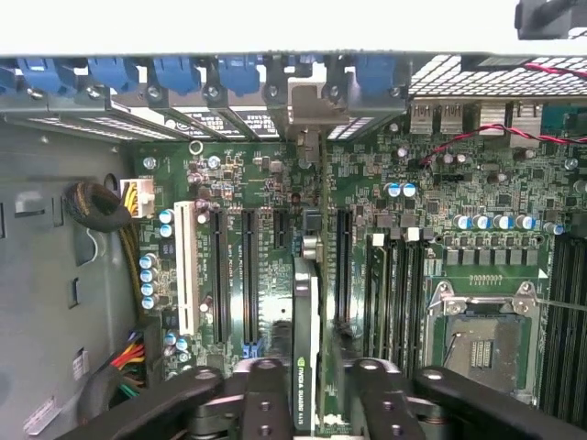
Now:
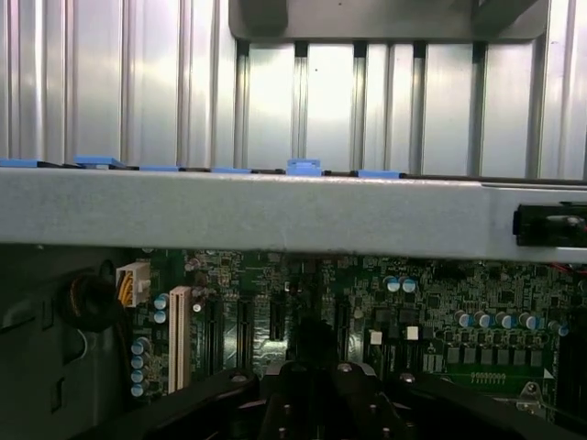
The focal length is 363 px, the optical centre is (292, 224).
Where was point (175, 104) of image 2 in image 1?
hidden
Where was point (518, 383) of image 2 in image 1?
[514, 284]
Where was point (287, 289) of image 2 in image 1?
[290, 199]
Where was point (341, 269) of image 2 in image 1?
[342, 178]
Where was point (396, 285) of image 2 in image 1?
[397, 190]
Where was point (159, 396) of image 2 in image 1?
[169, 310]
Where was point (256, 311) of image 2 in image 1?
[260, 222]
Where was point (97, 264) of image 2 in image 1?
[101, 175]
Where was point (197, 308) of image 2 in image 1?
[202, 219]
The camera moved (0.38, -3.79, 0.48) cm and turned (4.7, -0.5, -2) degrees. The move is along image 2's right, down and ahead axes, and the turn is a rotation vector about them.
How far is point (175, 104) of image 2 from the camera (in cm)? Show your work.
Match in image 1: hidden, so can't triangulate
Depth: about 24.3 cm
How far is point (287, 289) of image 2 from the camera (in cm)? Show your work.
Match in image 1: (290, 199)
Lens distortion: small
Corrected for the turn = (290, 199) rotated by (-4.7, 0.5, 2) degrees = (294, 229)
Disparity in y = 229 - 289 = -60 px
Pixels from centre = 229 - 224 = 5 px
Depth = (focal length * move down - pixels from centre * move ahead) / disparity = (363 * (-3.79) - 5 * 0.48) / (-60) = (-1375.77 - 2.4) / (-60) = -1378.17 / (-60) = 23.0 cm
